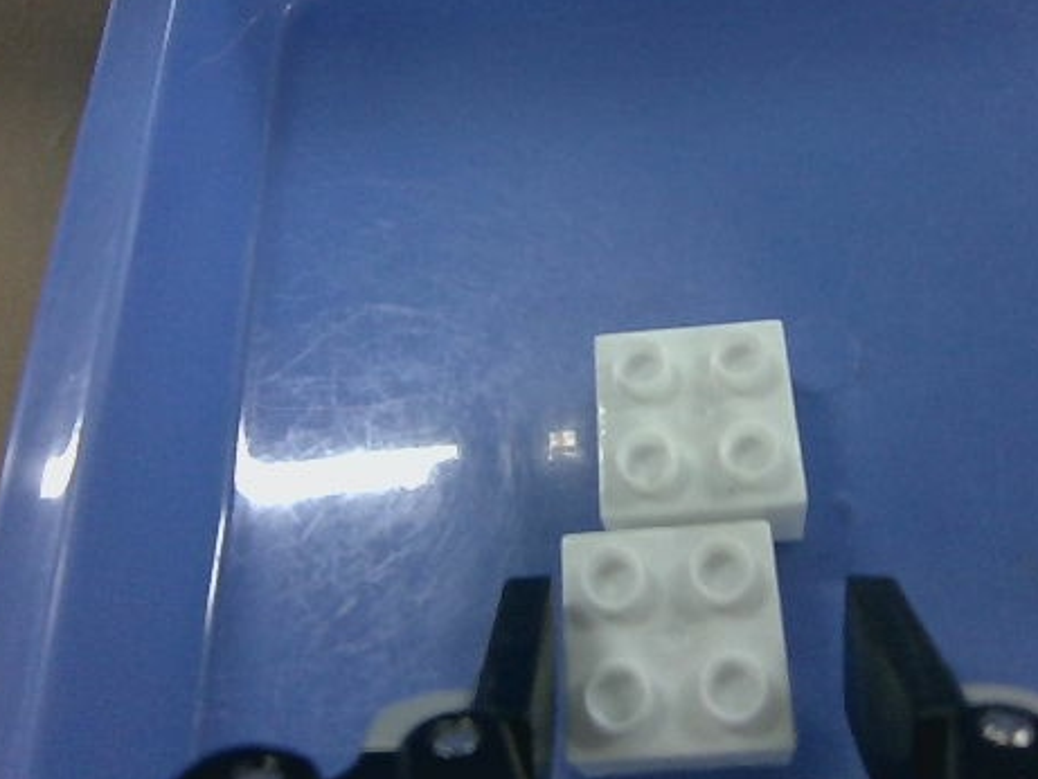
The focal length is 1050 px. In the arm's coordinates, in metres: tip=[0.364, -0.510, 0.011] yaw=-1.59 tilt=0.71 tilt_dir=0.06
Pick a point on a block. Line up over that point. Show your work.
Block: pixel (674, 638)
Going straight down, the gripper lands at: (698, 638)
Error right in the picture ~ -0.003 m
Error up in the picture ~ -0.002 m
Picture right, in the arm's axes = (cos(yaw), sin(yaw)) = (cos(-1.59), sin(-1.59)) = (-0.019, -1.000)
Picture up, in the arm's axes = (-sin(yaw), cos(yaw)) = (1.000, -0.019)
Move = error right * picture right + error up * picture up = -0.003 * (-0.019, -1.000) + (-0.002) * (1.000, -0.019) = (-0.002, 0.003) m
Goal = tip + move = (0.364, -0.510) + (-0.002, 0.003) = (0.362, -0.507) m
Distance to move = sqrt((-0.002)**2 + 0.003**2) = 0.004 m
Lined up before the move (within 0.02 m)? 0.004 < 0.02, so yes
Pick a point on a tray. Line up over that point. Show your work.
Tray: pixel (919, 48)
Going straight down, the gripper lands at: (698, 638)
Error right in the picture ~ 0.056 m
Error up in the picture ~ 0.124 m
Picture right, in the arm's axes = (cos(yaw), sin(yaw)) = (cos(-1.59), sin(-1.59)) = (-0.019, -1.000)
Picture up, in the arm's axes = (-sin(yaw), cos(yaw)) = (1.000, -0.019)
Move = error right * picture right + error up * picture up = 0.056 * (-0.019, -1.000) + 0.124 * (1.000, -0.019) = (0.123, -0.058) m
Goal = tip + move = (0.364, -0.510) + (0.123, -0.058) = (0.487, -0.568) m
Distance to move = sqrt(0.123**2 + (-0.058)**2) = 0.136 m
Lined up before the move (within 0.02 m)? 0.136 >= 0.02, so no
